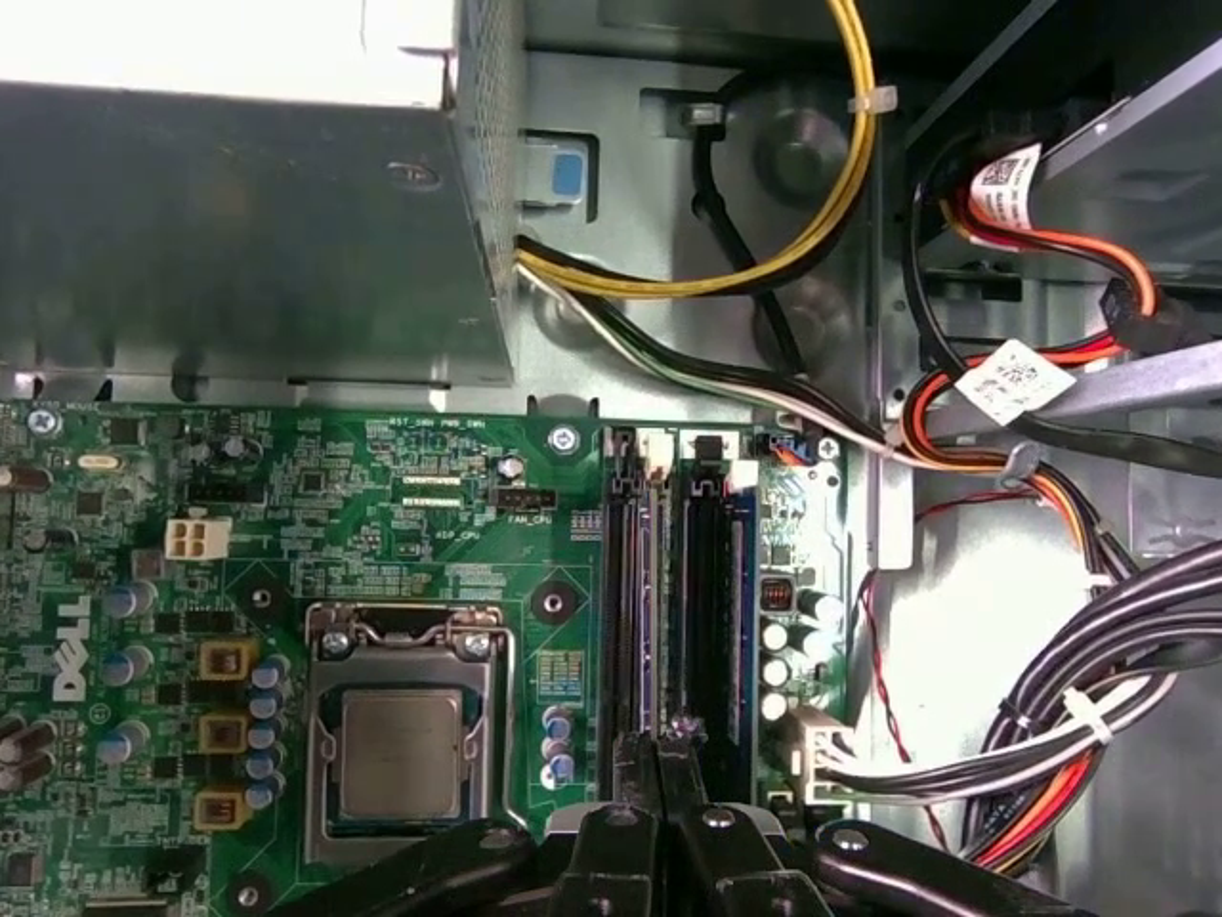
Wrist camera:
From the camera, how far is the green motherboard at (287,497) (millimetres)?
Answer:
196 mm
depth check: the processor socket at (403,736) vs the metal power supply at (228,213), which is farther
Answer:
The processor socket
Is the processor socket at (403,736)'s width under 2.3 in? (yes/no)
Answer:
Yes
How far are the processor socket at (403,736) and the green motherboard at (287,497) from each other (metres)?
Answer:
0.068 m
